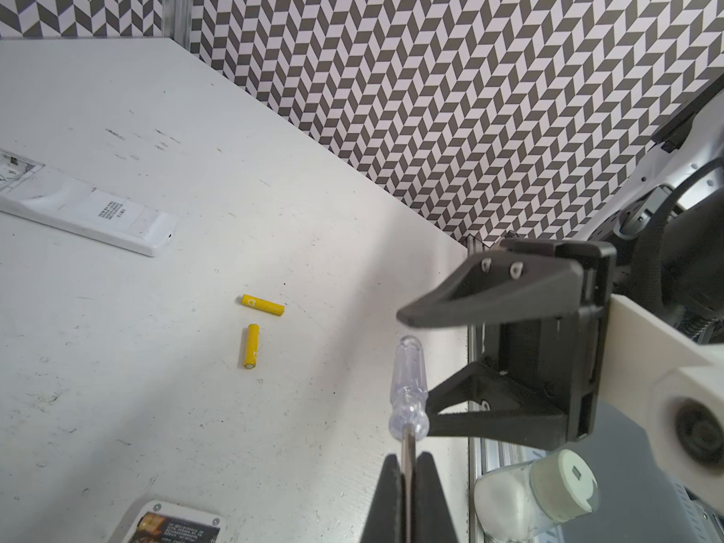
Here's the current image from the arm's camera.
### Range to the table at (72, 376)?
Around 24.2 cm.

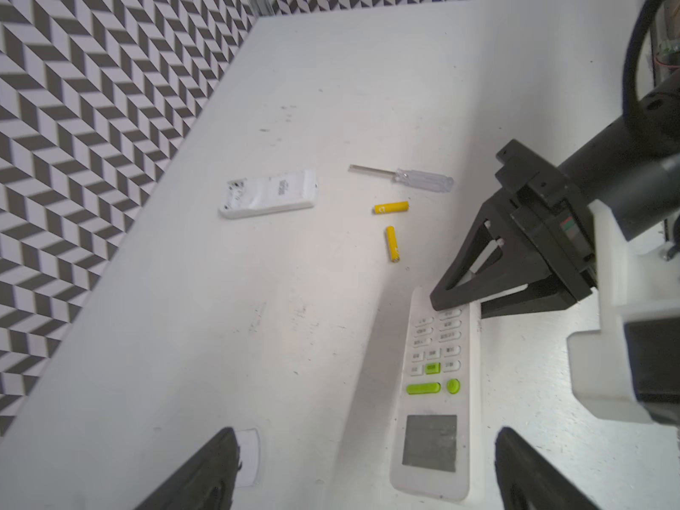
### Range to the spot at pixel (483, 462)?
Around 14.1 cm.

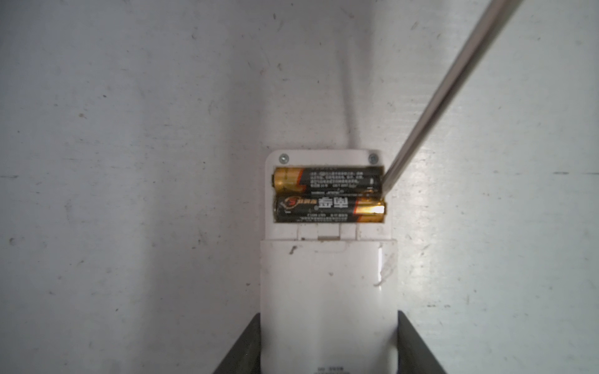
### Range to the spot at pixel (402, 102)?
Around 9.7 cm.

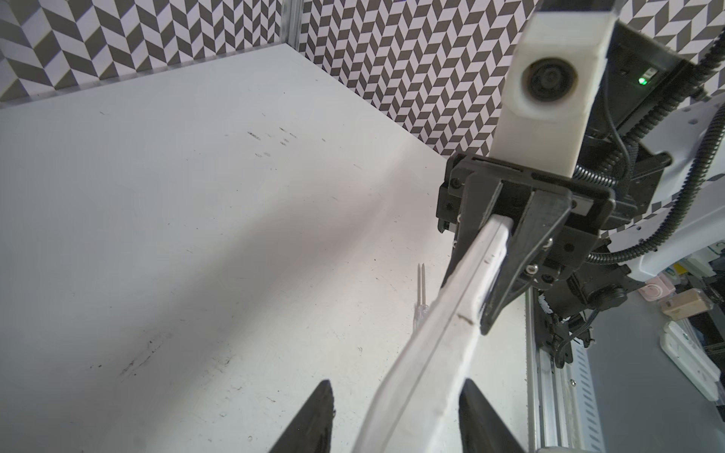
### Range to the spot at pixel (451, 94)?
Around 60.9 cm.

